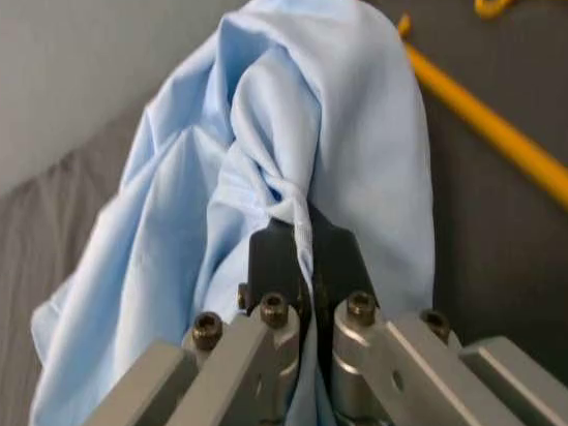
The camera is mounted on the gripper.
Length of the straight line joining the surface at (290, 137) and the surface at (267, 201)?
My estimate is 22 millimetres.
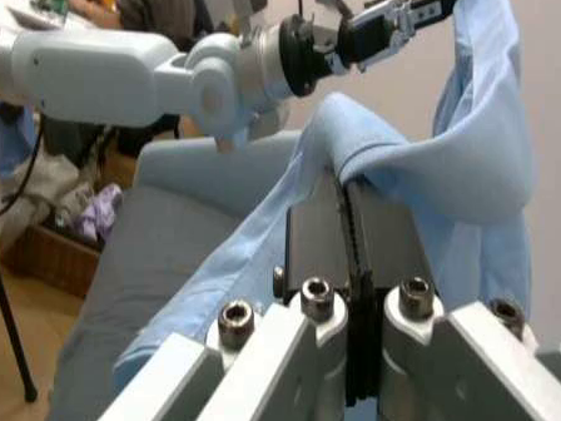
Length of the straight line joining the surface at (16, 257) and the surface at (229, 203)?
My estimate is 840 millimetres.
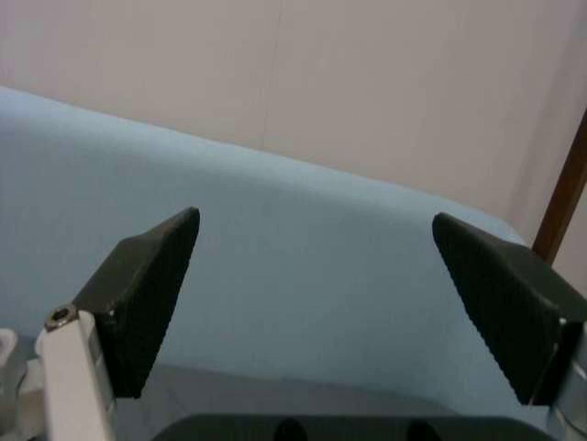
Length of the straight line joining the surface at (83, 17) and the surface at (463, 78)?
My estimate is 870 millimetres.
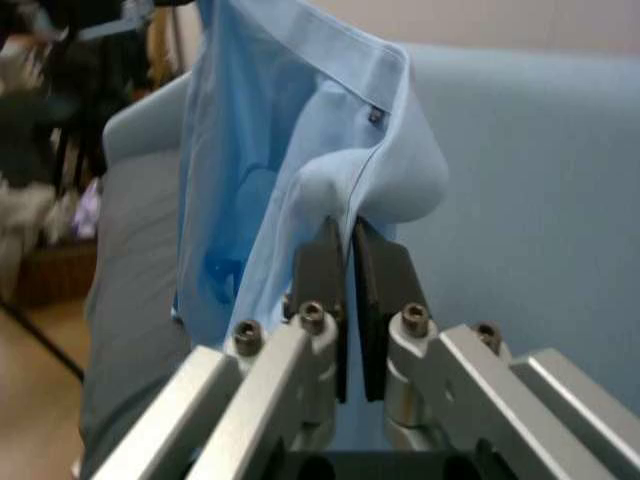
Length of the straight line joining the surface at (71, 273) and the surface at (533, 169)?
My estimate is 1591 millimetres.
